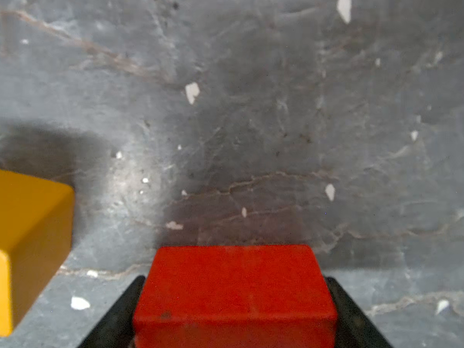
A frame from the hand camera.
<question>L/R offset to the red block seen at column 236, row 309 from the tips in centimeters? Positive means right.</question>
<answer>-0.2</answer>
